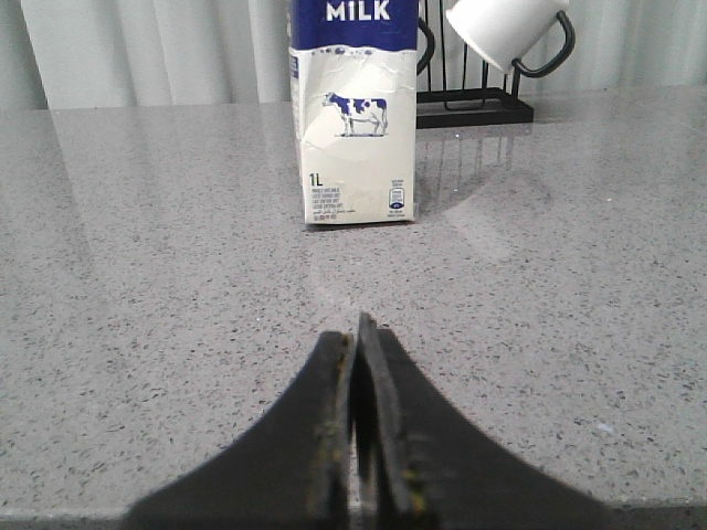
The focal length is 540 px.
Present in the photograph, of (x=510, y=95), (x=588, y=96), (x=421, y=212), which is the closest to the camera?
(x=421, y=212)

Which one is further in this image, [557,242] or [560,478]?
[557,242]

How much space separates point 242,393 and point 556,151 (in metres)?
0.382

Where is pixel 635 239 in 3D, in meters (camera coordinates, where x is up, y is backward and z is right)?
(0.001, -0.330, 0.170)

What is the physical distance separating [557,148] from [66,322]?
423 mm

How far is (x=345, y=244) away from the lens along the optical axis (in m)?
0.340

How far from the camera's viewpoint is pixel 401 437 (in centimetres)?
7.4

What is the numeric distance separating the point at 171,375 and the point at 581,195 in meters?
0.306

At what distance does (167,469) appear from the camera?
189 millimetres

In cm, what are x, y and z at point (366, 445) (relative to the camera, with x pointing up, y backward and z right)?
(-3.7, -9.8, 0.2)

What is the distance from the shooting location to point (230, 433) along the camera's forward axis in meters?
0.202

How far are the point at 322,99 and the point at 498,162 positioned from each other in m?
0.209

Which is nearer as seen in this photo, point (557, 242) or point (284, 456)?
point (284, 456)

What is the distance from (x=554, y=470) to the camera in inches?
7.13

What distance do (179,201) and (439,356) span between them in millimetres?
266

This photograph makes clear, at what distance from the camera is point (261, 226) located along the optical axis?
37.0 cm

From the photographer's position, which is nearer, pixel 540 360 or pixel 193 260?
pixel 540 360

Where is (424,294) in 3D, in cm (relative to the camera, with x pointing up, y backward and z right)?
(-2.8, -28.4, 3.7)

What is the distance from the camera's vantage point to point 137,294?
0.297 m

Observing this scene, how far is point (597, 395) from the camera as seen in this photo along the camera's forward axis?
0.211 m

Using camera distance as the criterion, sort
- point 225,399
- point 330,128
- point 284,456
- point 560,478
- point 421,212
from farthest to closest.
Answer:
point 421,212 → point 330,128 → point 225,399 → point 560,478 → point 284,456

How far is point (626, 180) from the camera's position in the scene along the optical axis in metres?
0.419

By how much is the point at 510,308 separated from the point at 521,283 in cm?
2.7
